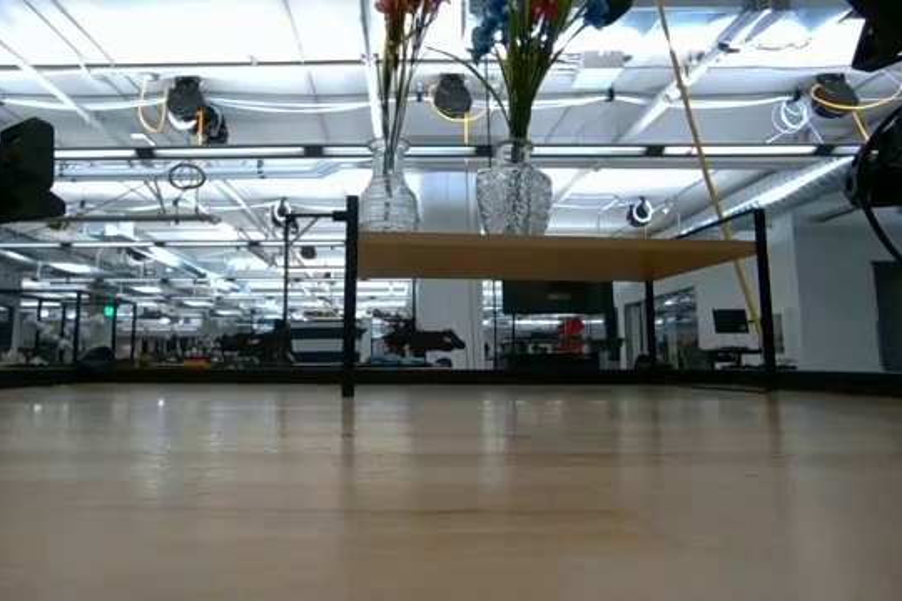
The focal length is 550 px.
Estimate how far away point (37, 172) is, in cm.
40.2
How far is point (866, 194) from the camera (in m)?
0.59
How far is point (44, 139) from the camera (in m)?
0.41
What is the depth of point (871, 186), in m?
0.58
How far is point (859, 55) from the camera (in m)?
0.39
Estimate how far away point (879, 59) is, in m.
0.38
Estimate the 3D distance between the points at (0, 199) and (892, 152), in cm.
80.5
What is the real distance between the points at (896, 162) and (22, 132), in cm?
79.4
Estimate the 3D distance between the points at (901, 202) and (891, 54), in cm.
25.7
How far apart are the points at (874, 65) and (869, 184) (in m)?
0.25
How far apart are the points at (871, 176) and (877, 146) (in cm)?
3.0
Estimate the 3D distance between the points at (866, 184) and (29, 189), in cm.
78.8
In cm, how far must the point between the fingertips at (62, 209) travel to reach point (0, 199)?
11.3
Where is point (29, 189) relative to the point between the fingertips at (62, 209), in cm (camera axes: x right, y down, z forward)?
5.0, 0.5, -12.0
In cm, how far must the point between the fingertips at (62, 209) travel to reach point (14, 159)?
13.1
